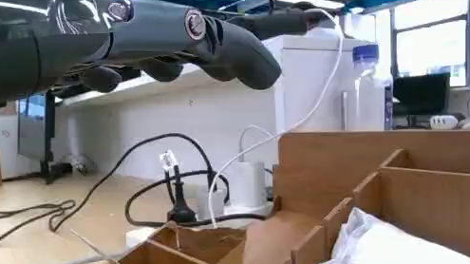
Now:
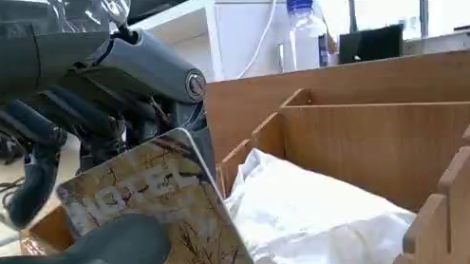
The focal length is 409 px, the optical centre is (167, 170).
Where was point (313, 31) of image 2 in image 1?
[379, 82]
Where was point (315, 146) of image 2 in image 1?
[420, 211]
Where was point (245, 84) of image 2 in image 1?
[334, 138]
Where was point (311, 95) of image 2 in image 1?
[409, 156]
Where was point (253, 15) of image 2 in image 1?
[319, 61]
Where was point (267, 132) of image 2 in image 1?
[366, 191]
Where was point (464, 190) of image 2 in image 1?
out of view
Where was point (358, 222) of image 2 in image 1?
out of view
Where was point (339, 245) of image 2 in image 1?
out of view
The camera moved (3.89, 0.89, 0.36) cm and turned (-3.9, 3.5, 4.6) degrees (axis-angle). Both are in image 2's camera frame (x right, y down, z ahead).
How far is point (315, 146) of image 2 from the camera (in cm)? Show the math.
In image 1: (420, 211)
Lens distortion: small
Without the rotation = (420, 211) rotated by (3.9, -3.5, -4.6) degrees = (387, 163)
Parallax in x = 387 - 315 = 72 px
Pixels from centre = 387 - 167 = 220 px
Depth = (focal length · move right - pixels from centre · move ahead) / parallax = (409 · 3.89 - 220 · 0.36) / 72 = (1591.01 - 79.2) / 72 = 1511.81 / 72 = 21.0 cm
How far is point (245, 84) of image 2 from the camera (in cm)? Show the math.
In image 1: (334, 138)
Lens distortion: small
Without the rotation = (334, 138) rotated by (3.9, -3.5, -4.6) degrees = (303, 99)
Parallax in x = 303 - 245 = 58 px
Pixels from centre = 303 - 167 = 136 px
Depth = (focal length · move right - pixels from centre · move ahead) / parallax = (409 · 3.89 - 136 · 0.36) / 58 = (1591.01 - 48.96) / 58 = 1542.05 / 58 = 26.6 cm
